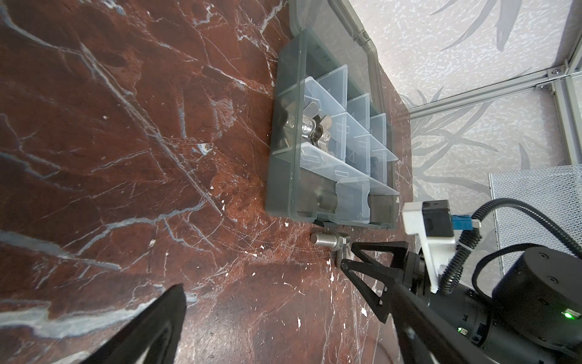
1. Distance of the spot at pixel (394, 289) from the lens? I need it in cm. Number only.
9.3
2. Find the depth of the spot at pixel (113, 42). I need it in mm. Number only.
139
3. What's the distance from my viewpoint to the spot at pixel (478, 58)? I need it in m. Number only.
0.561
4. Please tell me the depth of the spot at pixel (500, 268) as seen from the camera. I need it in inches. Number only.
21.0
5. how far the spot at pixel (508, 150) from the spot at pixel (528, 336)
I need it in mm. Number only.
656
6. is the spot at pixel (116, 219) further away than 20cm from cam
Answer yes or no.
No
